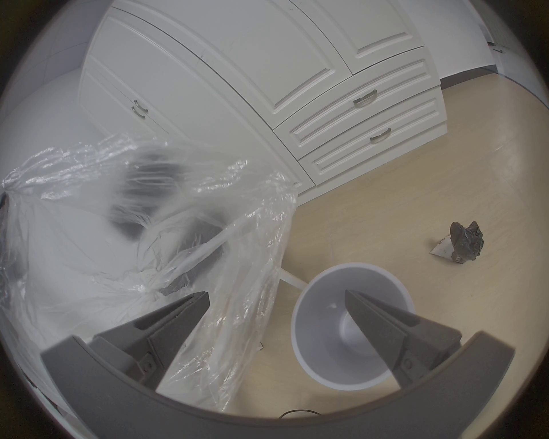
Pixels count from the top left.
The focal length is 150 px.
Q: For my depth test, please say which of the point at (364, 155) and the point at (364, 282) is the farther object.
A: the point at (364, 155)
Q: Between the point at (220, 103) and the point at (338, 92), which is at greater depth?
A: the point at (220, 103)
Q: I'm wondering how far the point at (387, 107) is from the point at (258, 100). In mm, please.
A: about 526 millimeters
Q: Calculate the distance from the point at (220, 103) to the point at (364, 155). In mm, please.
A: about 686 millimeters
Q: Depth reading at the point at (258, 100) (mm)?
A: about 493 millimeters
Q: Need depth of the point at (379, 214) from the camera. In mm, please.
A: about 515 millimeters
